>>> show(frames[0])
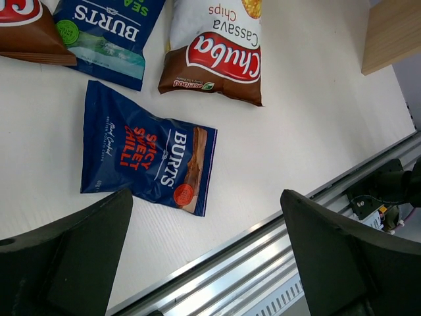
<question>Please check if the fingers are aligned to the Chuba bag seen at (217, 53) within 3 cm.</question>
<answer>no</answer>
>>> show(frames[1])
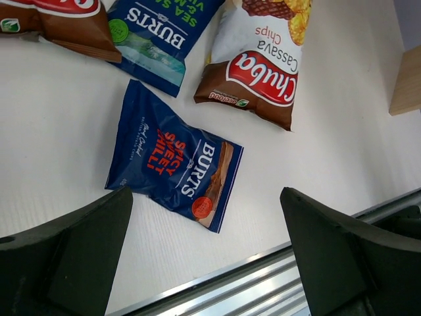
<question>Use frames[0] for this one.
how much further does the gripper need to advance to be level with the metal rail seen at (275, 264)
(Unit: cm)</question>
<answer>6.2 cm</answer>
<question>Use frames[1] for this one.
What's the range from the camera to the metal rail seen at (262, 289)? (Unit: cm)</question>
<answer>39.0 cm</answer>
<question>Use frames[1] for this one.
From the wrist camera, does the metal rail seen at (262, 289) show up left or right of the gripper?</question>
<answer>right</answer>
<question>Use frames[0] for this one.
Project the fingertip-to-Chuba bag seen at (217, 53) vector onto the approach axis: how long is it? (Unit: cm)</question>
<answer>26.4 cm</answer>
